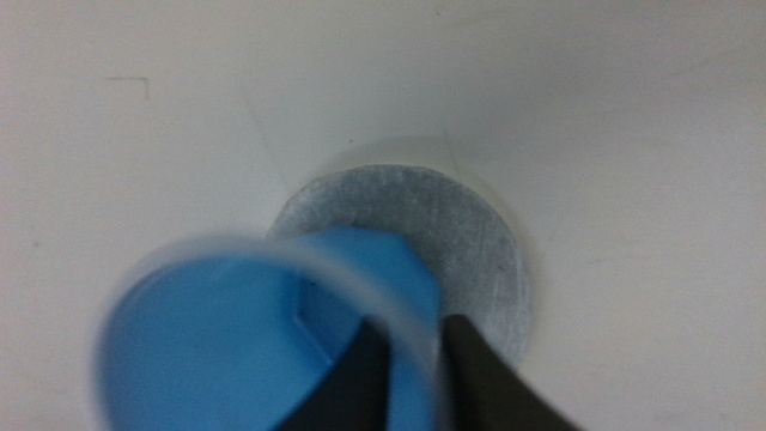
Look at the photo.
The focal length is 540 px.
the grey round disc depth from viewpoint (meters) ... 0.162
